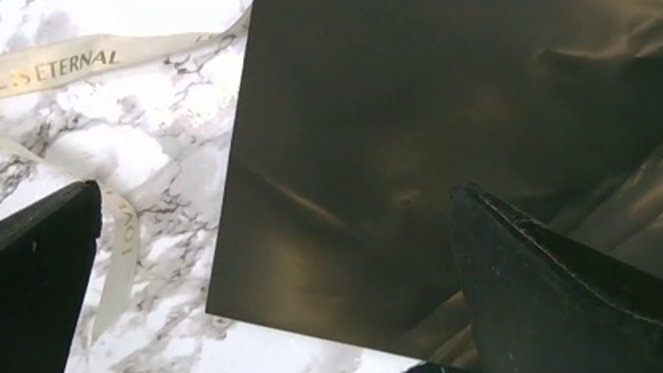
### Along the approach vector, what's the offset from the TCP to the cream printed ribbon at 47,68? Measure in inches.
Roughly 6.9 in.

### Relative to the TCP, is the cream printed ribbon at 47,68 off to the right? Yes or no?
no

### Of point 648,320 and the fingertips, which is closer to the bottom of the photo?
Point 648,320.

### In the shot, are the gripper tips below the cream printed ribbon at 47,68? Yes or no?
Yes.

